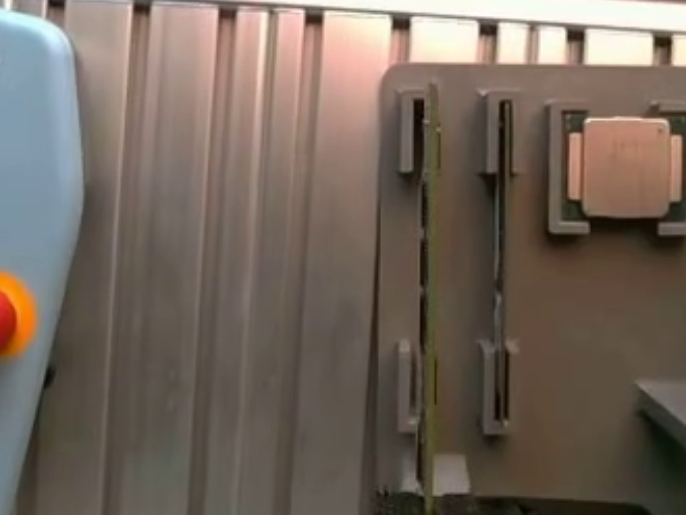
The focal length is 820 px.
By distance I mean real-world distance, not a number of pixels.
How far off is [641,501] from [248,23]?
0.28 meters

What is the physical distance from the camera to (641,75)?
35.4 cm

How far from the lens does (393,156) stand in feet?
1.20

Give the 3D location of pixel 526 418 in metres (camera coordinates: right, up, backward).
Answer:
(0.082, -0.071, -0.367)

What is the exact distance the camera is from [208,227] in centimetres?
38.1

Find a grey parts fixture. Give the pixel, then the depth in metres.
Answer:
(597, 327), 0.362 metres

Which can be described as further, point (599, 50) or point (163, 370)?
point (163, 370)

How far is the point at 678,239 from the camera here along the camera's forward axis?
357mm

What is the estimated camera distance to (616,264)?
359mm

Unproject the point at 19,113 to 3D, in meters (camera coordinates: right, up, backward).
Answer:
(-0.132, 0.060, -0.339)

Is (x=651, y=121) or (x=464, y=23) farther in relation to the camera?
(x=464, y=23)

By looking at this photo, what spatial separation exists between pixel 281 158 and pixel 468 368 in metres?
0.13

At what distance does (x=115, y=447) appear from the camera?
15.39 inches

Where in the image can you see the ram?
(433, 314)

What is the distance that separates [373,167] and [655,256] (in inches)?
5.22

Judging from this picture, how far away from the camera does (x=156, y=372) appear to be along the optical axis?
0.39 m

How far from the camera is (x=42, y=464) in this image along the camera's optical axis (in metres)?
0.39

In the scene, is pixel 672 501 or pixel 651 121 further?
pixel 672 501

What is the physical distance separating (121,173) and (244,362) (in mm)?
104
